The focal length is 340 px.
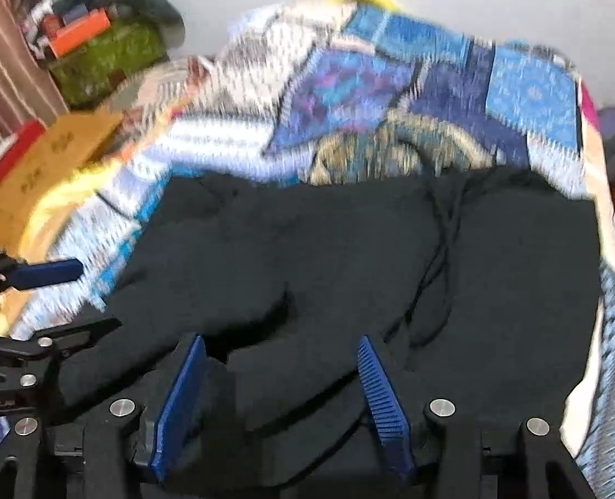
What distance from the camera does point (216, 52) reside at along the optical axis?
1.464 meters

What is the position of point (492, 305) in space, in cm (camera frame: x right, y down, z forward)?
(13.1, 3.8, 21.2)

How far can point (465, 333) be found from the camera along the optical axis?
0.205m

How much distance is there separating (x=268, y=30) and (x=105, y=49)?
3.539 ft

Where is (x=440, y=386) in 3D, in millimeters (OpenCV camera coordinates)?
(82, 82, 183)

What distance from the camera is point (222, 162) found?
487 millimetres

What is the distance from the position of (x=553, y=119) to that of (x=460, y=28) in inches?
35.35

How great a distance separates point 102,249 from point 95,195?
3.89 inches

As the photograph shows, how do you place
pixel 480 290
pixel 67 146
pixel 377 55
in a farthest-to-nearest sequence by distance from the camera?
1. pixel 67 146
2. pixel 377 55
3. pixel 480 290

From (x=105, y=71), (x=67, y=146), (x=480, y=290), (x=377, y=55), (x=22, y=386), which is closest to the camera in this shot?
(x=22, y=386)

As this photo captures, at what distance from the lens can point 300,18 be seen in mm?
556

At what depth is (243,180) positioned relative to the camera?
0.399m

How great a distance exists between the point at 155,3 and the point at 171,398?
170.7 centimetres

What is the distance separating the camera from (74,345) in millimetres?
134

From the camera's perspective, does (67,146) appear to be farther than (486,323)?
Yes

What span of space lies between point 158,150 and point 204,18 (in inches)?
48.76

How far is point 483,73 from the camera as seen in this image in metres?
0.489

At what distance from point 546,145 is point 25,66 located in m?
2.010

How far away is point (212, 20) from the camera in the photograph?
51.77 inches

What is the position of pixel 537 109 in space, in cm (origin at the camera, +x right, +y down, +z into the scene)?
(41.7, -24.9, 46.8)

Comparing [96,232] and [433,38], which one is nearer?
[96,232]

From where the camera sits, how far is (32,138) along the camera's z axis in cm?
85.0

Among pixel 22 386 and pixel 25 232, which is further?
pixel 25 232
